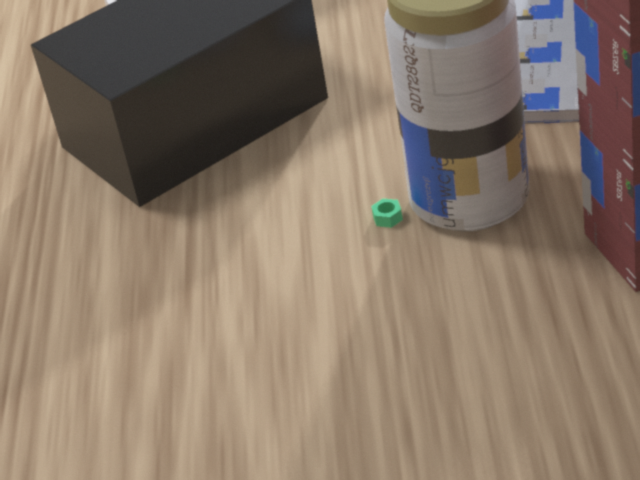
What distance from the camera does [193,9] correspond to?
38.75 inches

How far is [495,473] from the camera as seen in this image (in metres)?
0.768

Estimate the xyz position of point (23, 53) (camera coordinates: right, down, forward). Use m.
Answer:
(-0.211, -0.133, 1.130)

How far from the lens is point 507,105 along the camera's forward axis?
0.860 metres

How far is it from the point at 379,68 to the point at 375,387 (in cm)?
29.5

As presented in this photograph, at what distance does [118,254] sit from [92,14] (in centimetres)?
16.3

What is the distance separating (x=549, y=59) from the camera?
1.013m

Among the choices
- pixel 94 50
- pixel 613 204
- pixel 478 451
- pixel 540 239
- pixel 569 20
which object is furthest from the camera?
pixel 569 20

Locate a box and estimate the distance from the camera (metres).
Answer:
(177, 84), 0.946 metres

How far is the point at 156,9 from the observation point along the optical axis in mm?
991

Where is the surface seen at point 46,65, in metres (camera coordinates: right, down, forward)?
(-0.168, -0.107, 0.977)

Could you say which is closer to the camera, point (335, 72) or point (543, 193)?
point (543, 193)

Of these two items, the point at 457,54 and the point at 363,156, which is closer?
the point at 457,54

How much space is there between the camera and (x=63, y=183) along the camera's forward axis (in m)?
1.002

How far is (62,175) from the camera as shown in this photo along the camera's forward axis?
1.009m

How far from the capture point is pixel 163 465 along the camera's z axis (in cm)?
80.4

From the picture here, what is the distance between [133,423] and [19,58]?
0.389 meters

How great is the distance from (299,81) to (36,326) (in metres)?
0.236
